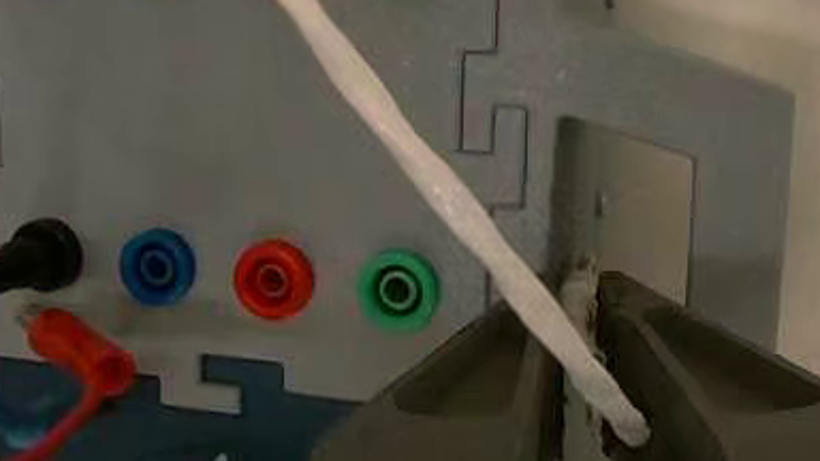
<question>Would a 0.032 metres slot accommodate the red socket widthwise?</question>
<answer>Yes</answer>
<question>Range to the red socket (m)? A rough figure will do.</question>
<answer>0.16</answer>
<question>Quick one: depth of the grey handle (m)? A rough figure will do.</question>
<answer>0.14</answer>
